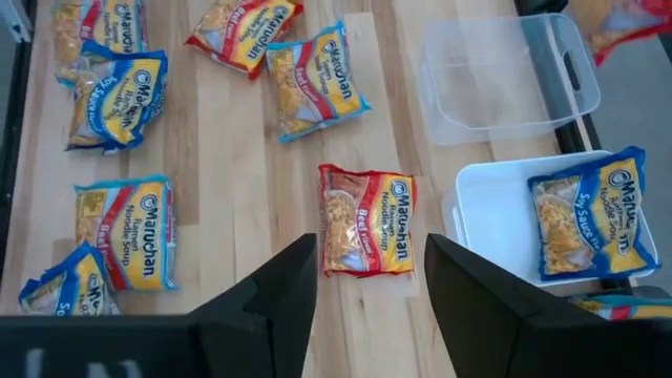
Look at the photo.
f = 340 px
> If the blue packet @ (580, 214) tows the red beef packet @ (366, 219) behind it, which way is the pair heading in the image, left or right?
right
> To make the blue packet @ (580, 214)'s bounding box enclose the red beef packet @ (366, 219) as well, do you extend it on the left or right side?
left
> Would you need to subtract from the white bin @ (494, 227)'s x-coordinate to reach the centre's x?
yes
